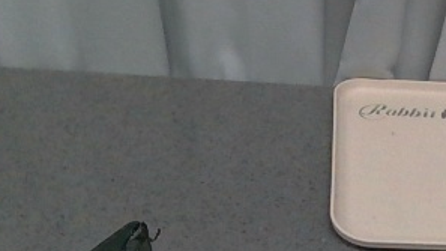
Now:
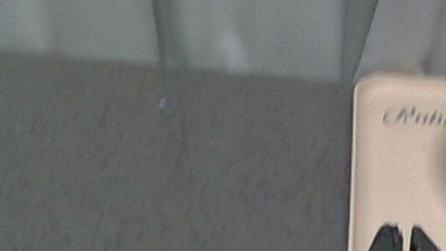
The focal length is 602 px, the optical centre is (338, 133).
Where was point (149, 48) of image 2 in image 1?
[160, 61]
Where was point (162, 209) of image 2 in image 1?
[179, 185]
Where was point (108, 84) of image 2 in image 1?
[127, 93]
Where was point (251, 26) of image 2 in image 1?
[246, 40]
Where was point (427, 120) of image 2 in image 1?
[395, 114]
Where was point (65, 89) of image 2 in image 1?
[90, 97]
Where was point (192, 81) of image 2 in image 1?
[197, 89]
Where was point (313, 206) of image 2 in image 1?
[301, 179]
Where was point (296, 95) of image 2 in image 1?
[285, 97]
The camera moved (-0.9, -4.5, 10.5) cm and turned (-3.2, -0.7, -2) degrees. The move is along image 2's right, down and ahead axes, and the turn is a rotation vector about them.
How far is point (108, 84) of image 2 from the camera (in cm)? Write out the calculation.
Match in image 1: (127, 93)
Lens distortion: small
Without the rotation = (127, 93) rotated by (3.2, 0.7, 2) degrees = (136, 52)
Shift in y = 52 - 84 = -32 px
Pixels from centre = 52 - 133 = -81 px
Depth = (focal length * move down - pixels from centre * move ahead) / shift = (602 * (-4.5) - (-81) * 10.5) / (-32) = (-2709 - (-850.5)) / (-32) = -1858.5 / (-32) = 58.1 cm
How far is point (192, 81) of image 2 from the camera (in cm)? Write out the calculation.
Match in image 1: (197, 89)
Lens distortion: small
Without the rotation = (197, 89) rotated by (3.2, 0.7, 2) degrees = (206, 50)
Shift in y = 50 - 81 = -31 px
Pixels from centre = 50 - 133 = -83 px
Depth = (focal length * move down - pixels from centre * move ahead) / shift = (602 * (-4.5) - (-83) * 10.5) / (-31) = (-2709 - (-871.5)) / (-31) = -1837.5 / (-31) = 59.3 cm
